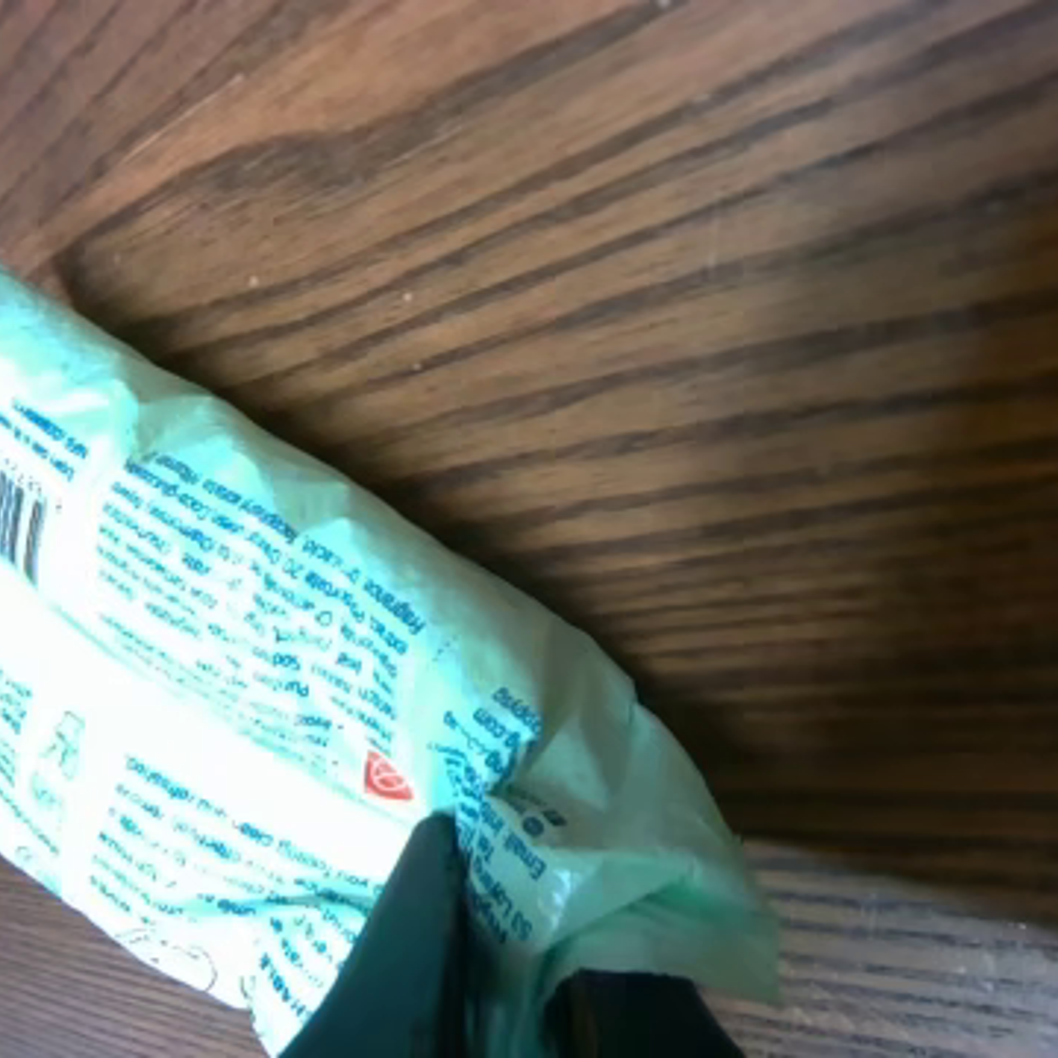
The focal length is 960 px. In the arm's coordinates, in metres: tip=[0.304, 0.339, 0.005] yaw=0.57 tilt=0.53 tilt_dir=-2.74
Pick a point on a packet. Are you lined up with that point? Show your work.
Packet: at (257, 680)
Going straight down, the gripper lands at: (622, 786)
Error right in the image: about -0.041 m
Error up in the image: about 0.008 m
Image right, in the arm's axes = (cos(yaw), sin(yaw)) = (cos(0.57), sin(0.57)) = (0.842, 0.540)
Image up, in the arm's axes = (-sin(yaw), cos(yaw)) = (-0.540, 0.842)
Move = error right * image right + error up * image up = -0.041 * (0.842, 0.540) + 0.008 * (-0.540, 0.842) = (-0.039, -0.015) m
Target = tip + move = (0.304, 0.339) + (-0.039, -0.015) = (0.265, 0.324) m
Distance to move = sqrt((-0.039)^2 + (-0.015)^2) = 0.042 m
Lined up (within 0.02 m)? 0.042 >= 0.02, so no
